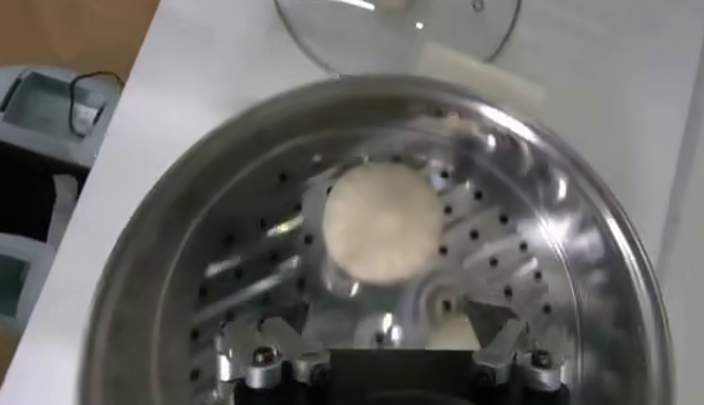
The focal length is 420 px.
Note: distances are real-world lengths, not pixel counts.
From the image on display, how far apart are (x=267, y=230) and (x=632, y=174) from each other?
41.1cm

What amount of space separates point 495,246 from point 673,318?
0.284 m

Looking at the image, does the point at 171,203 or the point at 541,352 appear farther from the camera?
the point at 171,203

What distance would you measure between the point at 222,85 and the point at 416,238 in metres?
0.301

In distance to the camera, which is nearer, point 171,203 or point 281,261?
point 171,203

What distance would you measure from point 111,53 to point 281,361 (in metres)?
1.319

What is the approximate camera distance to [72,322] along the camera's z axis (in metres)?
0.405

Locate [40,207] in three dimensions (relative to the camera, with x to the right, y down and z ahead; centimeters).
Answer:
(-61.6, 1.1, 85.0)

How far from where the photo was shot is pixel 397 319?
10.94 inches

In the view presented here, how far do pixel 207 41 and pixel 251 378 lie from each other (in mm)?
402

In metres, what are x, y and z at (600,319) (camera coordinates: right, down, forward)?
(0.155, 0.073, 0.254)

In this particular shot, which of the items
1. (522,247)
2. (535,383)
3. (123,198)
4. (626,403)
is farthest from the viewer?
(123,198)

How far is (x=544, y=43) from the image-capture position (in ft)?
1.537

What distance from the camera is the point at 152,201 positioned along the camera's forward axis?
213mm

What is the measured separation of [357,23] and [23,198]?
747mm

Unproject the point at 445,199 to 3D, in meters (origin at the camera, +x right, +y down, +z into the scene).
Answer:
(0.065, -0.002, 0.289)

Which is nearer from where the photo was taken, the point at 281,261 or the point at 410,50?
the point at 281,261

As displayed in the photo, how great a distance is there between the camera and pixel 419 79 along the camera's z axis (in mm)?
234

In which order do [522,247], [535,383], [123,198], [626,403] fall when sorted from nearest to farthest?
[535,383] → [626,403] → [522,247] → [123,198]

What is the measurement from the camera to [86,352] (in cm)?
20.2

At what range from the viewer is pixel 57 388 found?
396 millimetres

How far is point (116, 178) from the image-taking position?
0.426 metres

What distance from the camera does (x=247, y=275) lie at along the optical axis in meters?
0.279
